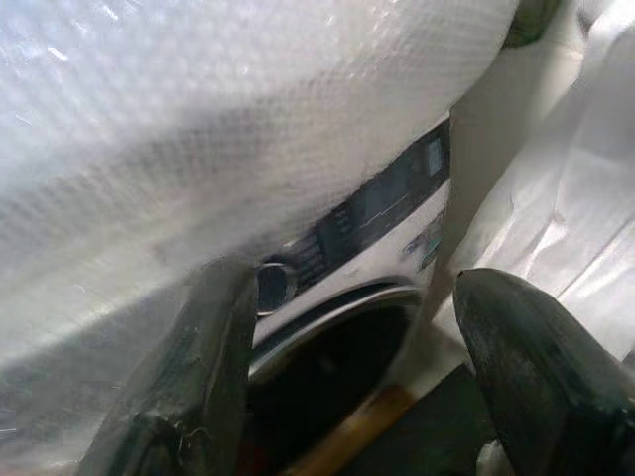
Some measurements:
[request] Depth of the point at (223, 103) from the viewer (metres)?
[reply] Approximately 0.196 metres
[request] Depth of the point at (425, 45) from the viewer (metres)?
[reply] Approximately 0.270 metres
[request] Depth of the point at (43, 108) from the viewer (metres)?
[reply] Approximately 0.152 metres
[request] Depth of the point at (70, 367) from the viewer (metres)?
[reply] Approximately 0.237 metres
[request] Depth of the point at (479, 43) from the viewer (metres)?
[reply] Approximately 0.327 metres
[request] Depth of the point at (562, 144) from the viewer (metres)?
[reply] Approximately 0.397 metres
